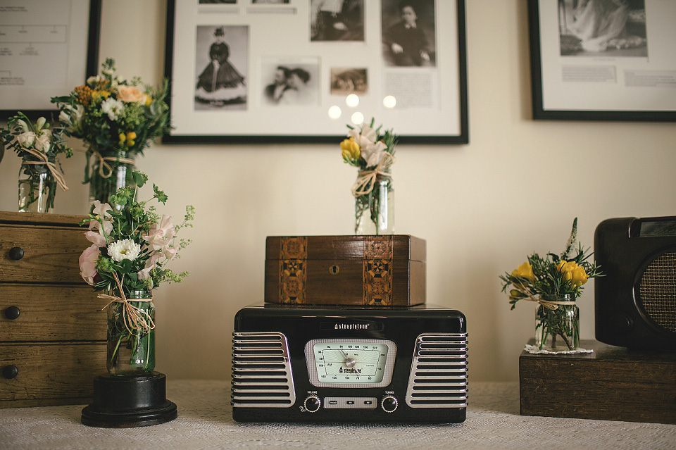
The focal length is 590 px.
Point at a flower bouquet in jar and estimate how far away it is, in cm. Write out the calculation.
Location: (132, 270)
Opposite edges: (127, 373), (134, 172)
Size in pixels = √((134 − 127)² + (373 − 172)²) = 201 px
Actual size ≈ 30.1 cm
Distance from the camera = focal length × actual size ÷ size in pixels = 590 × 30.1 ÷ 201 = 88.4 cm
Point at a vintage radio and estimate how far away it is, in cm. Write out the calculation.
Location: (350, 363)
Opposite edges: (234, 363), (466, 365)
Size in pixels = √((466 − 234)² + (365 − 363)²) = 232 px
Actual size ≈ 33.3 cm
Distance from the camera = focal length × actual size ÷ size in pixels = 590 × 33.3 ÷ 232 = 84.7 cm
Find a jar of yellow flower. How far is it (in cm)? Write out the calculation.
Location: (553, 292)
Opposite edges: (549, 350), (576, 217)
Size in pixels = √((576 − 549)² + (350 − 217)²) = 136 px
Actual size ≈ 21.4 cm
Distance from the camera = focal length × actual size ÷ size in pixels = 590 × 21.4 ÷ 136 = 92.8 cm
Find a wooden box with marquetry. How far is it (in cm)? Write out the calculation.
Location: (345, 270)
Opposite edges: (266, 270), (424, 270)
Size in pixels = 424 − 266 = 158 px
Actual size ≈ 24.7 cm
Distance from the camera = focal length × actual size ÷ size in pixels = 590 × 24.7 ÷ 158 = 92.2 cm
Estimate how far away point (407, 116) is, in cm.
118.5
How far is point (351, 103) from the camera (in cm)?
119.1
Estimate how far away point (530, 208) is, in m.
1.175
